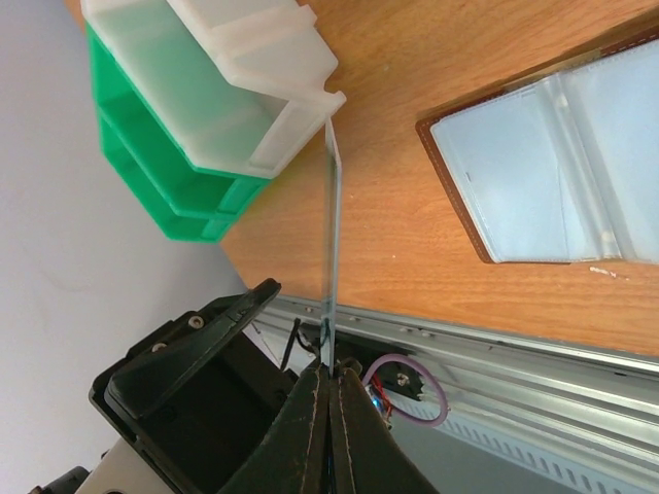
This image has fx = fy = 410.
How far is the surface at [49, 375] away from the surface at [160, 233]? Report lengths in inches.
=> 10.0 in
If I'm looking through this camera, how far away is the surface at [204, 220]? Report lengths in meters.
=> 0.528 m
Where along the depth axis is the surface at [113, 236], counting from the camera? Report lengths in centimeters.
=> 61.9 cm
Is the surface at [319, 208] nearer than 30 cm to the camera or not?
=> No
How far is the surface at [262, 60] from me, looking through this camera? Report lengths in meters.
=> 0.219 m
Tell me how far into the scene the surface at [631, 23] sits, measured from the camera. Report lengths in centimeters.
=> 14.9 cm
